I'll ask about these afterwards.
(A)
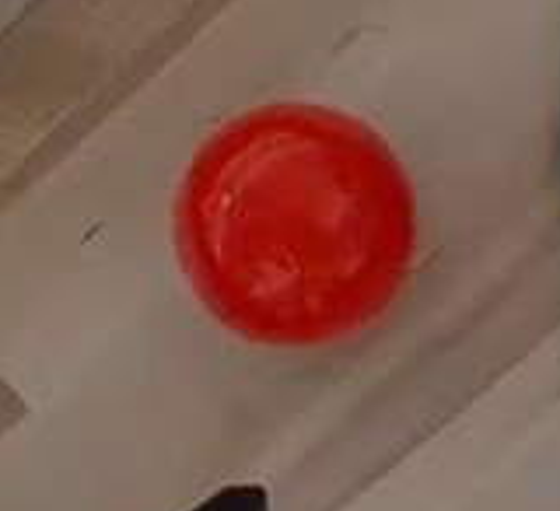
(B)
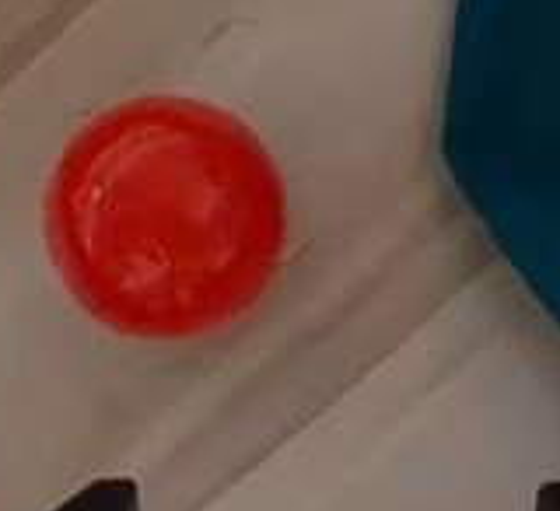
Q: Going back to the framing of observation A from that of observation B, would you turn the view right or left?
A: Left
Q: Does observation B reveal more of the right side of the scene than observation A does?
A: Yes
